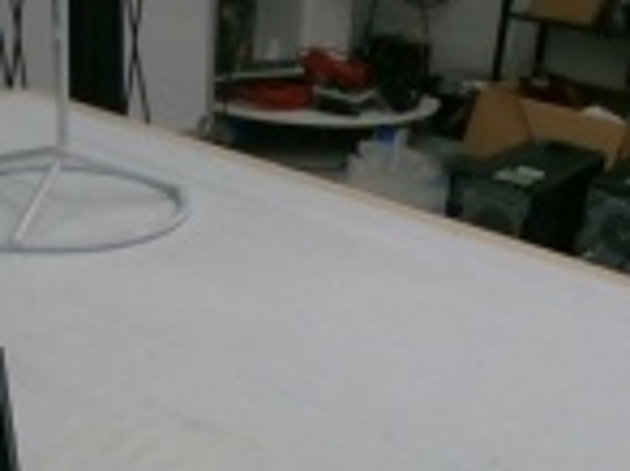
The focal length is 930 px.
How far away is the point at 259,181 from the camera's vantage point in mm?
581

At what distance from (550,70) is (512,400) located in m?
3.11

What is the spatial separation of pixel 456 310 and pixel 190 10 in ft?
7.71

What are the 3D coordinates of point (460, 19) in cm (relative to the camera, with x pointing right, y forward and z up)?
(53.8, 350.5, 78.3)

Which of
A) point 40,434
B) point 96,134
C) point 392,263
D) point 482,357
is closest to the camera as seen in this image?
point 40,434

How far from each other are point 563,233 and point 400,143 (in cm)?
128.8

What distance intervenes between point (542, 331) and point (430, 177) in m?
2.44

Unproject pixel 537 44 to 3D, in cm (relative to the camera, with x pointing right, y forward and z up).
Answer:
(78.4, 332.7, 66.0)

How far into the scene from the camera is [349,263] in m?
0.47

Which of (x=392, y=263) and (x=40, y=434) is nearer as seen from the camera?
(x=40, y=434)

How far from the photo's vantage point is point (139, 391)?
336 mm

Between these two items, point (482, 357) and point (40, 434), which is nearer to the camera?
point (40, 434)

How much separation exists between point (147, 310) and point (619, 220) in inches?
58.39

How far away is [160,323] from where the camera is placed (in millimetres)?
390

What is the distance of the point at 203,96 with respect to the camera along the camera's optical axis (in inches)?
110.24

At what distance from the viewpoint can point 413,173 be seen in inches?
111.94

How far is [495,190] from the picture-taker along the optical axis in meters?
1.67

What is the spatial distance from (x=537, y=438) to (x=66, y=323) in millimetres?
194

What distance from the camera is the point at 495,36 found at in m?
3.43

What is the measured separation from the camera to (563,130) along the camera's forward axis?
2588 millimetres

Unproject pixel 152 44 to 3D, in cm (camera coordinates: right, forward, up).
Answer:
(-43.3, 259.7, 50.3)

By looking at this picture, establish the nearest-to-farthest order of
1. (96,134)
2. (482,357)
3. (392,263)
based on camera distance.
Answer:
1. (482,357)
2. (392,263)
3. (96,134)
